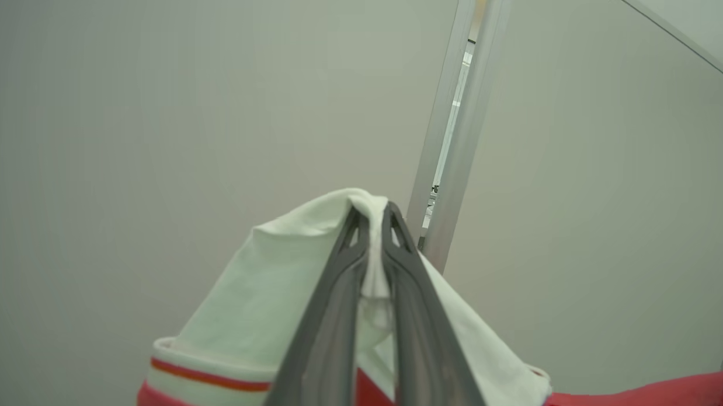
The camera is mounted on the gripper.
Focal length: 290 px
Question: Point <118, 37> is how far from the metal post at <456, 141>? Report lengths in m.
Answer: 0.474

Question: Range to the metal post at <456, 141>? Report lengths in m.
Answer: 0.460

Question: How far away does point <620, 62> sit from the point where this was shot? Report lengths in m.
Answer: 0.513

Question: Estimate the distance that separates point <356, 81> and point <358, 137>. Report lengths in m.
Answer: 0.080

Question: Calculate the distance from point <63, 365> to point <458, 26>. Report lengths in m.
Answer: 0.704

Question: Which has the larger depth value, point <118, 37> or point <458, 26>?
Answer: point <458, 26>

